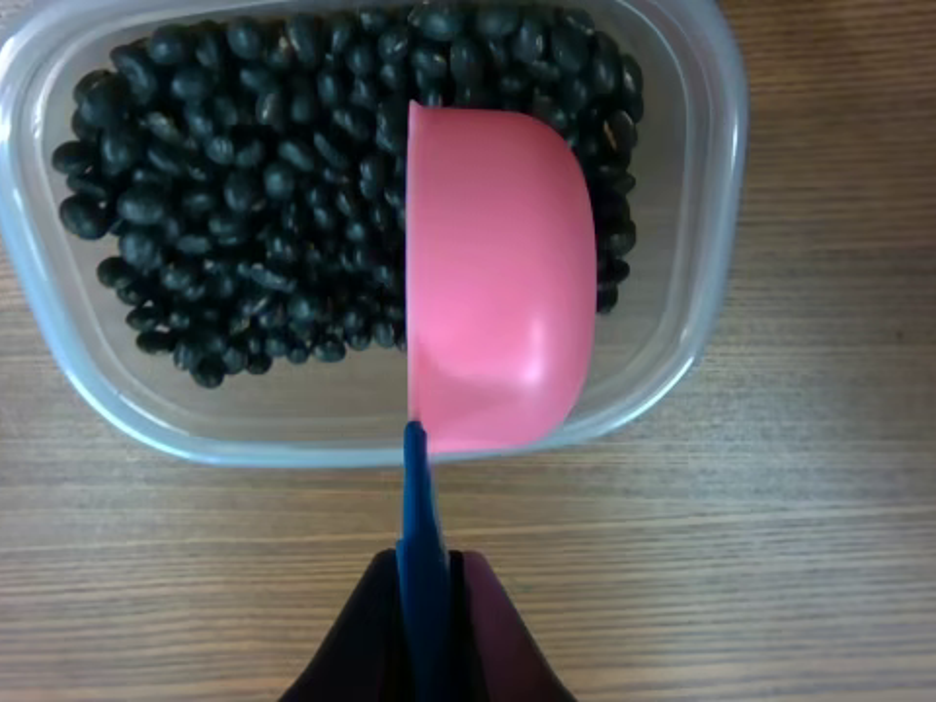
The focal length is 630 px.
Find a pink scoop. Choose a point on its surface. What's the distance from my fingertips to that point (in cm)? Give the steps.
Where the fingertips would meet: pixel (430, 582), depth: about 9.5 cm
Pink scoop: pixel (498, 203), depth: about 11.6 cm
Ahead = object depth - fingertip depth = 11.6 - 9.5 = 2.1 cm
Right of the fingertips: about 1.2 cm
Down from the fingertips: about -6.2 cm
Total distance = sqrt(ahead^2 + right^2 + down^2) = sqrt(2.1^2 + 1.2^2 + (-6.2)^2) = 6.7 cm
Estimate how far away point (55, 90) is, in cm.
13.0
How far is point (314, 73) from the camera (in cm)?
14.3
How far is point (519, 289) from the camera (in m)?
0.116
